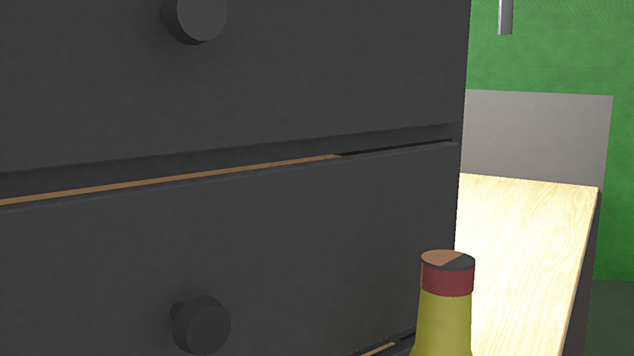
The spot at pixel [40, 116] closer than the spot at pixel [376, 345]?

yep

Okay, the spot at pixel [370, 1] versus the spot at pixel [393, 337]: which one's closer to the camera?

the spot at pixel [370, 1]

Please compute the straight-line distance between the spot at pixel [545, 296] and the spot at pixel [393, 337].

530mm

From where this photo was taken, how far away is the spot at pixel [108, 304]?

281mm

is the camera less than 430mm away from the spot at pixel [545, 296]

nope

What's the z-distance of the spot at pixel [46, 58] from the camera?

246mm

